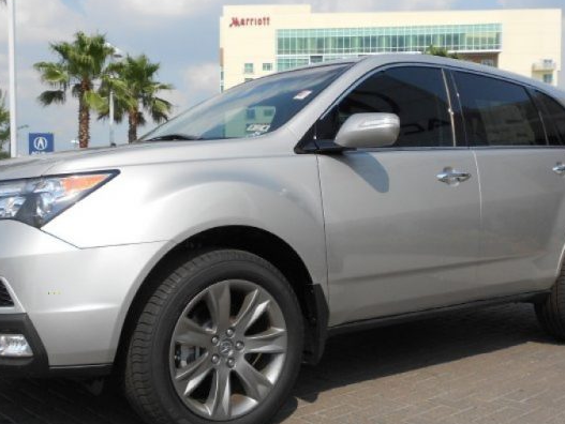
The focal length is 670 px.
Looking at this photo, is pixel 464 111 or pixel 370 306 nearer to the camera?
pixel 370 306

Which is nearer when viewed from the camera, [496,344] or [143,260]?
[143,260]

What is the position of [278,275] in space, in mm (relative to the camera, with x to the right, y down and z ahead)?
(-20, 289, 3023)

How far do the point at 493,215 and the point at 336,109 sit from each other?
1226 millimetres

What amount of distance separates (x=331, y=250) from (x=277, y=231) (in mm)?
342

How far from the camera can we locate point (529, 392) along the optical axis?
12.0ft

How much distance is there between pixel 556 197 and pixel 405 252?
1479mm

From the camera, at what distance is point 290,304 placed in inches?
120

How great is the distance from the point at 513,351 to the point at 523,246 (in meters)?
0.84

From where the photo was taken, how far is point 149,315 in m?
2.65

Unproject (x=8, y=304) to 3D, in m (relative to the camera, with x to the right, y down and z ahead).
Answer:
(-1.05, 0.35, 2.53)

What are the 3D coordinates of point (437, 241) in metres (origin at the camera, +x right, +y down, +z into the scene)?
(0.84, 0.16, 3.67)

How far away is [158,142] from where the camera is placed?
3.28m

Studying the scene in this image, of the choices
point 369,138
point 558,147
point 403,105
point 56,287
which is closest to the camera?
point 56,287

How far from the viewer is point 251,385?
2930 millimetres

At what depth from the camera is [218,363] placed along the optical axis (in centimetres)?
285

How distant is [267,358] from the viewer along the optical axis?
3.06m

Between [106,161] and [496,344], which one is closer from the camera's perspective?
[106,161]

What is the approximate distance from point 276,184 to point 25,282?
3.85 ft

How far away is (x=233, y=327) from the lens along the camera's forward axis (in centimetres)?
289

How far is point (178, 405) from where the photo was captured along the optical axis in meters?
2.71

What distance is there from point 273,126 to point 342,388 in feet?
4.96

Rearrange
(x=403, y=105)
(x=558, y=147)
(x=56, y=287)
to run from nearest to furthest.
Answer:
(x=56, y=287), (x=403, y=105), (x=558, y=147)
